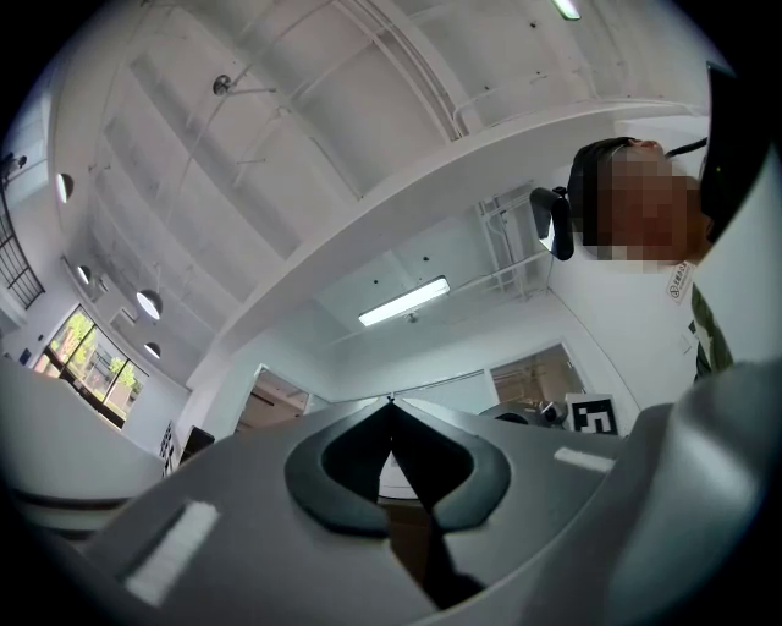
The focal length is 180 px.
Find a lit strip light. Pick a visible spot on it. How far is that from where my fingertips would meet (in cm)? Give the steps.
Where the fingertips would meet: at (404, 395), depth ≈ 11.0 cm
Lit strip light: at (403, 302), depth ≈ 216.9 cm
Forward = object depth - fingertip depth = 216.9 - 11.0 = 205.9 cm
Right of the fingertips ≈ 13.0 cm
Down from the fingertips ≈ -15.5 cm
Distance = sqrt(forward^2 + right^2 + down^2) = sqrt(205.9^2 + 13.0^2 + (-15.5)^2) = 206.9 cm
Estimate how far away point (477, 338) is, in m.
2.44
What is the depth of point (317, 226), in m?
2.23
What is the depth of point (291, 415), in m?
4.55
